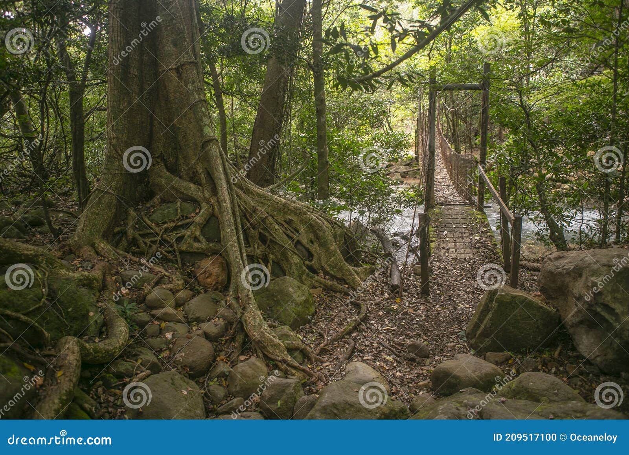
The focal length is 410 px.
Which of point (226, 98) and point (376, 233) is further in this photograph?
point (226, 98)

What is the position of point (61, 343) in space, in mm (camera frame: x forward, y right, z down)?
(2891, -1765, 812)

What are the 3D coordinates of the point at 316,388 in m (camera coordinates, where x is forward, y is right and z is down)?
(3.53, 0.02, 1.37)

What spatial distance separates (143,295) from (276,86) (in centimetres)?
412

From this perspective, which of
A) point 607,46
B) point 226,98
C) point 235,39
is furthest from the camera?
point 226,98

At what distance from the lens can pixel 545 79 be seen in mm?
10039

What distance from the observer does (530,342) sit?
3.91 metres

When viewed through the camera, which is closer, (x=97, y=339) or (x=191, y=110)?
(x=97, y=339)

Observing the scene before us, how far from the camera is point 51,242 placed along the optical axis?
4699mm

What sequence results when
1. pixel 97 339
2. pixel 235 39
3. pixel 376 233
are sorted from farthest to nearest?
pixel 376 233 > pixel 235 39 > pixel 97 339

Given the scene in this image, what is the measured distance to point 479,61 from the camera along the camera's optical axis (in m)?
10.6

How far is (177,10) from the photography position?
4.80m

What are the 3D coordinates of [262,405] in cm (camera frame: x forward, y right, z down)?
(318, -40, 137)

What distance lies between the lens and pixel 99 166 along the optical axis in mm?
7238

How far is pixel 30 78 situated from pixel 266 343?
372 cm

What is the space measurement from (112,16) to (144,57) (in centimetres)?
50

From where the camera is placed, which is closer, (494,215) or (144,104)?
(144,104)

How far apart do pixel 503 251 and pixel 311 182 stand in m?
3.67

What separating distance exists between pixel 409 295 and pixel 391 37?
3.94 m

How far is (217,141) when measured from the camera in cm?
488

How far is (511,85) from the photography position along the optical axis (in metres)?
5.87

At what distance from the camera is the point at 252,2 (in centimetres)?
961

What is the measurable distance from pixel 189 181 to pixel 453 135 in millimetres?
13992
